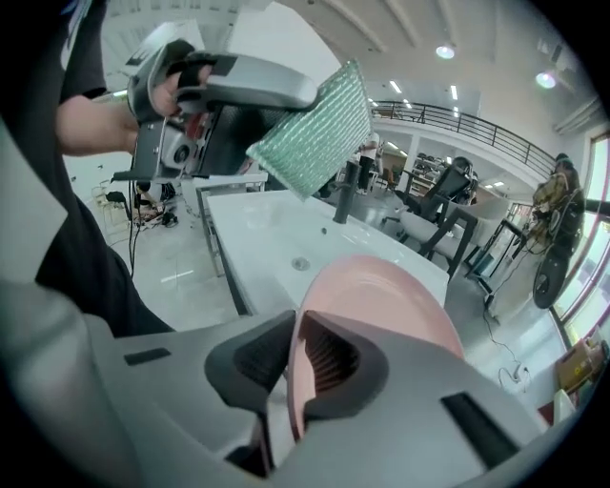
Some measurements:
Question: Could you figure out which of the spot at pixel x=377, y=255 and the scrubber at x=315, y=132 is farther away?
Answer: My answer is the spot at pixel x=377, y=255.

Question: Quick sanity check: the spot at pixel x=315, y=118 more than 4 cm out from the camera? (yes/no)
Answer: Yes

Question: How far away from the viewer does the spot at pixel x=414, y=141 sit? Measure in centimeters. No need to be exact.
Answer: The depth is 346 cm.

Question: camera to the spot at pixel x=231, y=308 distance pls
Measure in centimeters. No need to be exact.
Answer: It's 88 cm away.

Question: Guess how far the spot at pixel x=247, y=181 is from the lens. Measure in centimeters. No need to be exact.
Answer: Approximately 85 cm.

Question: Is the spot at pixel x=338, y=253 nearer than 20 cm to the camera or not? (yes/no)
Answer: No

